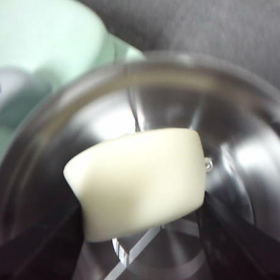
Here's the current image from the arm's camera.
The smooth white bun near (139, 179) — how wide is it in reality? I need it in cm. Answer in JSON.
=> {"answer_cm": 3.5}
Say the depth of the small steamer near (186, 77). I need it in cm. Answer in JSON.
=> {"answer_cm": 12.7}
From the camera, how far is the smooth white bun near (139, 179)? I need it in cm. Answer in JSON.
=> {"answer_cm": 10.4}
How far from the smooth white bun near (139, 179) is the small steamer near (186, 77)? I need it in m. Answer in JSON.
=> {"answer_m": 0.053}
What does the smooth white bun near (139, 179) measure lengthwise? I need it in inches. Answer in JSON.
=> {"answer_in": 2.0}
